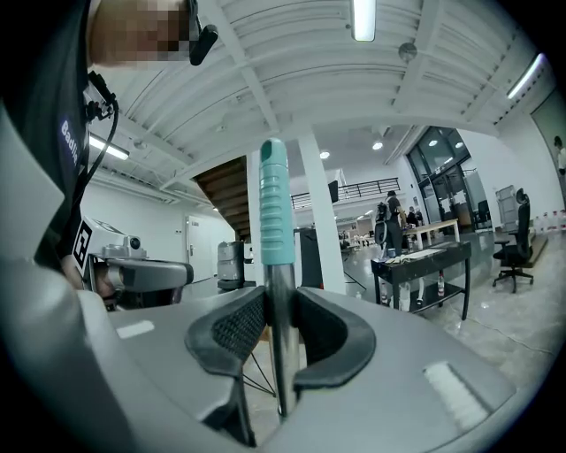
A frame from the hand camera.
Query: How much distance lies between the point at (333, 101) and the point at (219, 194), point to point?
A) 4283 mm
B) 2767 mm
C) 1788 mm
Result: B) 2767 mm
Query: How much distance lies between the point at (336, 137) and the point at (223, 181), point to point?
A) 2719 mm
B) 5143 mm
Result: B) 5143 mm
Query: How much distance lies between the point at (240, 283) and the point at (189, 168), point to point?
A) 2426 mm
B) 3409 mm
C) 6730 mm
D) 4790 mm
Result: A) 2426 mm
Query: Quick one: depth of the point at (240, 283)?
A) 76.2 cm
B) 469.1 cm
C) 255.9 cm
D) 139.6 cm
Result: C) 255.9 cm
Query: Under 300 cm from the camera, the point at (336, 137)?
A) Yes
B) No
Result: B) No
